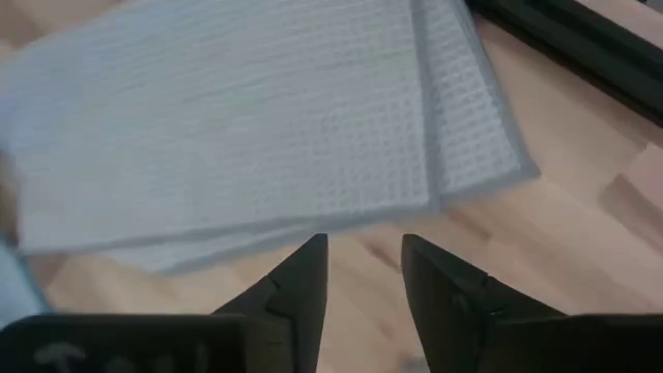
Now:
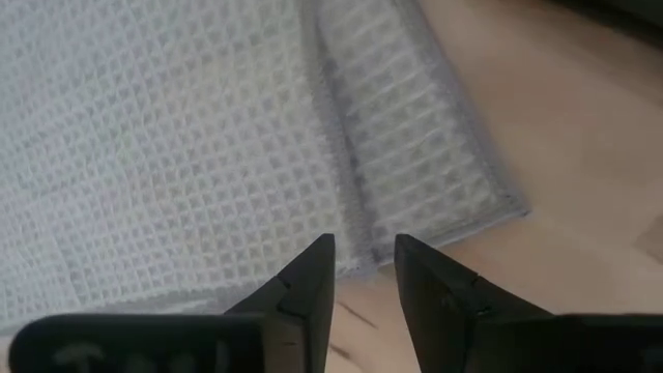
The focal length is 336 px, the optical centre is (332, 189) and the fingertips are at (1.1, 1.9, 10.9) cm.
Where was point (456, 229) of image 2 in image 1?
[494, 183]
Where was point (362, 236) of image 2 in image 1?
[433, 184]
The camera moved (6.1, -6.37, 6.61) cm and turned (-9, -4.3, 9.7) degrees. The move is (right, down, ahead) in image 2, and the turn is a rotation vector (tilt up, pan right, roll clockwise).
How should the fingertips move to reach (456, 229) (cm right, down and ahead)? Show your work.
In image 1: (494, 183)
Lens distortion: small
Without the rotation = (494, 183) rotated by (9, 4.3, -9.7) degrees = (522, 97)
Parallax in y = 97 - 229 = -132 px
Pixels from centre = 97 - 189 = -92 px
Depth = (focal length × move down - pixels from centre × move ahead) / parallax = (336 × (-6.37) - (-92) × 6.61) / (-132) = (-2140.32 - (-608.12)) / (-132) = -1532.2 / (-132) = 11.6 cm
Right of the camera = (x - centre x) × depth / focal length = (456 - 332) × 11.6 / 336 = 4.3 cm
Down from the camera = (y - centre y) × depth / focal length = (229 - 189) × 11.6 / 336 = 1.4 cm
Offset = (right, down, depth) - fingertips = (4.3, 1.4, 11.6) - (1.1, 1.9, 10.9) = (3.2, -0.5, 0.7) cm
If I closed now, would that point be between the fingertips? maybe
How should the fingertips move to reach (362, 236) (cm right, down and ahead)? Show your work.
In image 1: (433, 184)
Lens distortion: small
Without the rotation = (433, 184) rotated by (9, 4.3, -9.7) degrees = (456, 110)
Parallax in y = 110 - 236 = -126 px
Pixels from centre = 110 - 189 = -79 px
Depth = (focal length × move down - pixels from centre × move ahead) / parallax = (336 × (-6.37) - (-79) × 6.61) / (-126) = (-2140.32 - (-522.19)) / (-126) = -1618.13 / (-126) = 12.8 cm
Right of the camera = (x - centre x) × depth / focal length = (362 - 332) × 12.8 / 336 = 1.1 cm
Down from the camera = (y - centre y) × depth / focal length = (236 - 189) × 12.8 / 336 = 1.8 cm
Offset = (right, down, depth) - fingertips = (1.1, 1.8, 12.8) - (1.1, 1.9, 10.9) = (0.0, -0.1, 1.9) cm
If I closed now, would that point be between the fingertips? no
